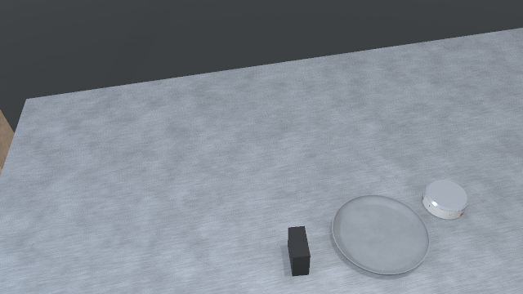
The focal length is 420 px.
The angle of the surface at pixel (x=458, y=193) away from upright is 90°.
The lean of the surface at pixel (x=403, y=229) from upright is 90°.
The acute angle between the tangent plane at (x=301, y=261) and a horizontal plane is 90°.
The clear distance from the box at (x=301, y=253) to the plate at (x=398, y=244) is 2.3 inches.
